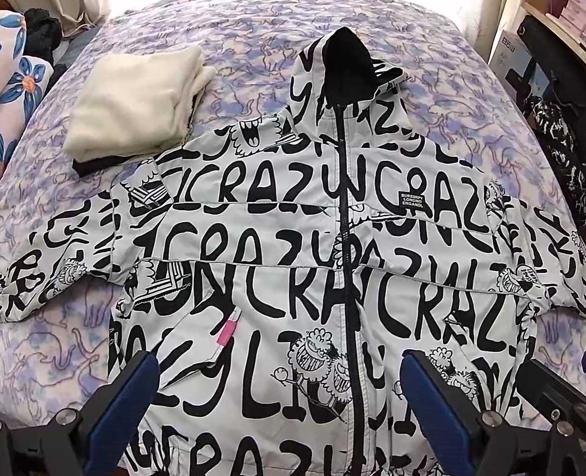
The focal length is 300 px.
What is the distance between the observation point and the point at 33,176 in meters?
0.524

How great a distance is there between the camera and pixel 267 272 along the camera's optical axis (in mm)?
410

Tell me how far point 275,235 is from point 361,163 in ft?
0.651

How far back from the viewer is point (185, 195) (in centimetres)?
46.5

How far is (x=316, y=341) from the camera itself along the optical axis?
1.169ft

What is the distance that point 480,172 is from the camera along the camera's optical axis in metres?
0.479

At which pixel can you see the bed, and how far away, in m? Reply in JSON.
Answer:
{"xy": [449, 86], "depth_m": 0.595}

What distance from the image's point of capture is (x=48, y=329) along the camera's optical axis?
0.354 meters

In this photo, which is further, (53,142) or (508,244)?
(53,142)

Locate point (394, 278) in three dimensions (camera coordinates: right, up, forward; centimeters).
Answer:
(14.3, -5.4, 39.9)

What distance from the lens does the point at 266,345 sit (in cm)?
34.9

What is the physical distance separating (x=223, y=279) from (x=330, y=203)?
7.81 inches

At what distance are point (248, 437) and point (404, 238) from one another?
34.7cm

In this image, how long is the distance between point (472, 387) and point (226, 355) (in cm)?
31.7

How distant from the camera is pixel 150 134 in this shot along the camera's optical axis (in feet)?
1.542

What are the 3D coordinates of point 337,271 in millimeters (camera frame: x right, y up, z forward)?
(60, -45, 405)

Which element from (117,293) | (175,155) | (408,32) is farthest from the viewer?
(408,32)

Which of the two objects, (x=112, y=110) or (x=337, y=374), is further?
(x=112, y=110)
